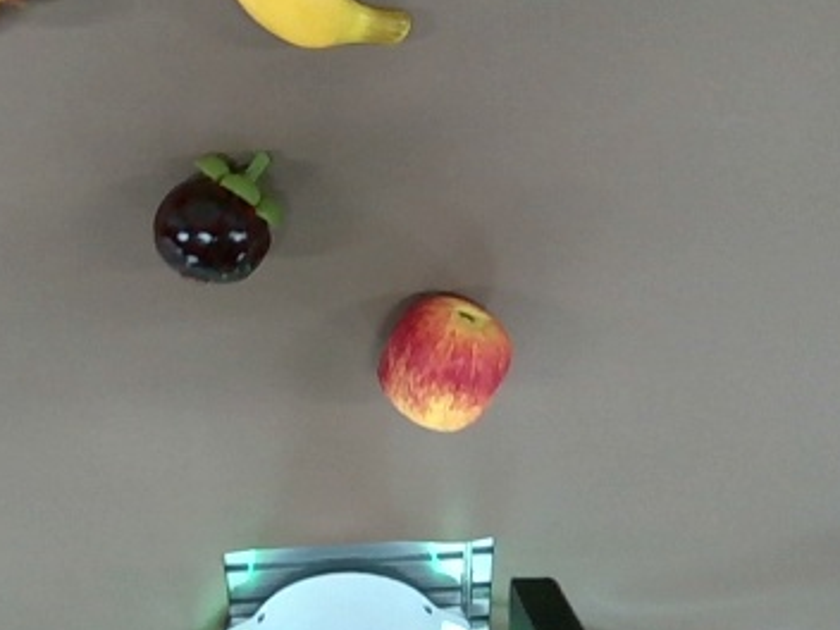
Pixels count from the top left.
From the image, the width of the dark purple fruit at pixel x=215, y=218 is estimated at 63 millimetres.
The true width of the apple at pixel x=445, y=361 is 64 millimetres.
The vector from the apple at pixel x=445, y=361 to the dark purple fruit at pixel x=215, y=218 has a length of 148 millimetres.
